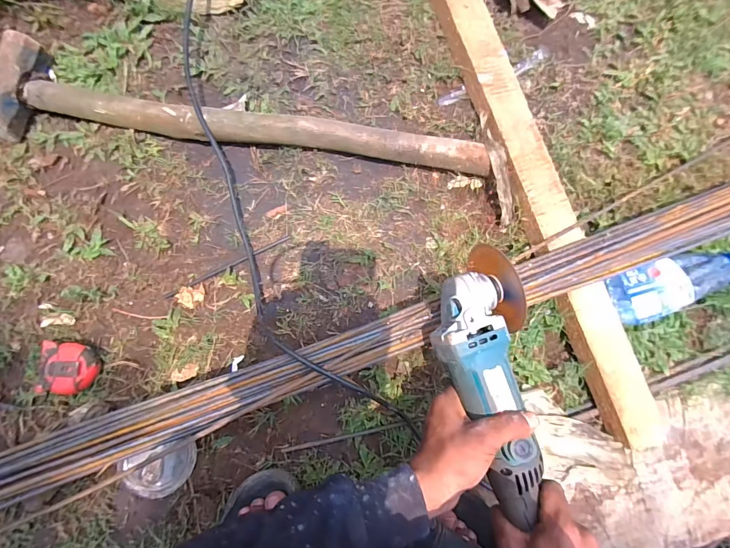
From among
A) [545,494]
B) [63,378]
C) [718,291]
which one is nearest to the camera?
[545,494]

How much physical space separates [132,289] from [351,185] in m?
0.327

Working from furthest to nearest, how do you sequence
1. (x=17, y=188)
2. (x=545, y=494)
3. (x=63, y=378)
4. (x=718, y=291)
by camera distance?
(x=718, y=291) > (x=17, y=188) > (x=63, y=378) > (x=545, y=494)

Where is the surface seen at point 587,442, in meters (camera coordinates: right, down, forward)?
(0.294, 0.223, 0.496)

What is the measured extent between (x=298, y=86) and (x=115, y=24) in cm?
26.8

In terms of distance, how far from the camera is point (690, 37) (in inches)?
23.77

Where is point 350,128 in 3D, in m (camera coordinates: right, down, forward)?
(-0.020, -0.191, 0.487)

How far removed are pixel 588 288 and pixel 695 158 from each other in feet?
0.960

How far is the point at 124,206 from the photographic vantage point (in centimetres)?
48.6

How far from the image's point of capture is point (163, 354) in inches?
18.33

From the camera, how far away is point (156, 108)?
469mm

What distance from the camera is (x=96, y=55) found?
0.503m

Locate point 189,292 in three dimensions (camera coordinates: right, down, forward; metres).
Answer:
(-0.234, 0.025, 0.476)

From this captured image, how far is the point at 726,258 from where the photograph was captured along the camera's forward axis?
0.526 metres

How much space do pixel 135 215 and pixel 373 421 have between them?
424 millimetres

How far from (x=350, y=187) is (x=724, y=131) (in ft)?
1.903

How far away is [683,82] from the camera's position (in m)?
0.590

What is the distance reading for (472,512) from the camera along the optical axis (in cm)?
45.5

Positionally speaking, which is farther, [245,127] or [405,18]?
[405,18]

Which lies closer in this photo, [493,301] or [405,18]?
[493,301]

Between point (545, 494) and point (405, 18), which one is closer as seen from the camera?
point (545, 494)

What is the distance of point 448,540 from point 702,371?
42.7cm

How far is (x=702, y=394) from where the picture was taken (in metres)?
0.534
